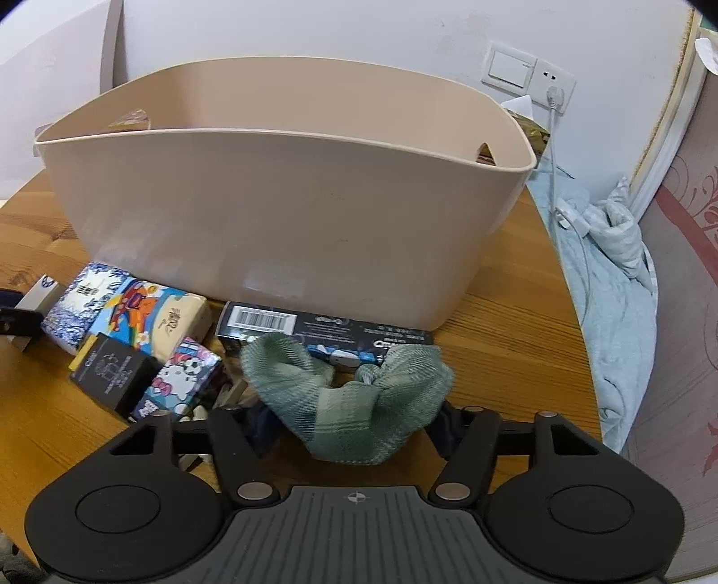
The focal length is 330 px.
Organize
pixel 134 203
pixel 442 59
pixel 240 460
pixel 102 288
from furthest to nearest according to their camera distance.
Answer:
1. pixel 442 59
2. pixel 102 288
3. pixel 134 203
4. pixel 240 460

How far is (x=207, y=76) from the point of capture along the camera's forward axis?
24.1 cm

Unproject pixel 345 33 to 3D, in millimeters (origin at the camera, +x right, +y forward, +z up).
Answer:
(-20, 440, 506)

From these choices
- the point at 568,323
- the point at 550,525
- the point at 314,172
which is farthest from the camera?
the point at 568,323

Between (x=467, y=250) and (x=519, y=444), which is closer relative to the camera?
(x=519, y=444)

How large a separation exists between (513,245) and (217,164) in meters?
0.26

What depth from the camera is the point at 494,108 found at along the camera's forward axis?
0.626 feet

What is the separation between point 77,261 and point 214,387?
198 mm

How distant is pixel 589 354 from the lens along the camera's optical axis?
31.8 centimetres

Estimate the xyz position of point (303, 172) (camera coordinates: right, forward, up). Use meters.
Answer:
(-0.019, 0.110, 0.051)

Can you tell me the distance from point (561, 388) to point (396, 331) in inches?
4.86

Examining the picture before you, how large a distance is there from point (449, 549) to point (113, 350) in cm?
16.7

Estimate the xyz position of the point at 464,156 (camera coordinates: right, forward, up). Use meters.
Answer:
(0.088, 0.242, 0.130)

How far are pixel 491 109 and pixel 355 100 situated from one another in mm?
122

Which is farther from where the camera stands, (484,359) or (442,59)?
(442,59)

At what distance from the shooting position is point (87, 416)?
0.14 meters

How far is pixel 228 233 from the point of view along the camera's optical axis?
139 mm

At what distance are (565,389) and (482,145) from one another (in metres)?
0.18

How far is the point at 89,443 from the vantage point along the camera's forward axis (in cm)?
13.0

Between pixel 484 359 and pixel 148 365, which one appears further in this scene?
pixel 484 359

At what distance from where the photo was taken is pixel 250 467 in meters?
0.07

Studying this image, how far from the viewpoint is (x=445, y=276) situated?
5.85 inches

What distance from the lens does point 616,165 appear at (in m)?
0.50
